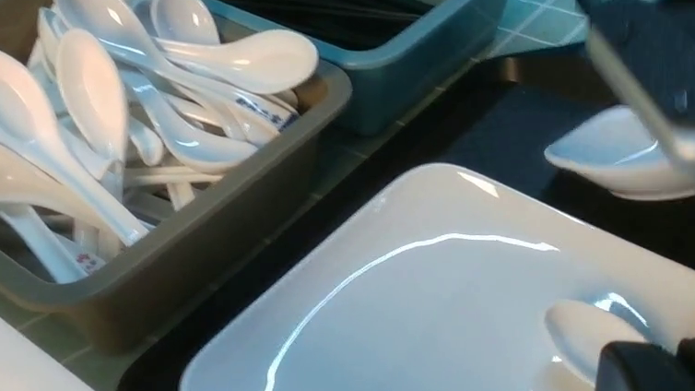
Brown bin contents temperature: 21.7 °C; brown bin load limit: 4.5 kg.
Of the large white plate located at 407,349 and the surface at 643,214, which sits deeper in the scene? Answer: The surface at 643,214.
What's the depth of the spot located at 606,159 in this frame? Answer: 477 mm.
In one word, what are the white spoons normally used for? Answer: Eating
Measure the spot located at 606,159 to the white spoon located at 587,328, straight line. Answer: 101 mm.
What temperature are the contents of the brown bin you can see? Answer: 21.7 °C
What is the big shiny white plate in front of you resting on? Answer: A black tray or mat
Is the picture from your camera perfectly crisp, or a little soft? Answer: The picture is a little soft, with slightly blurred detail.
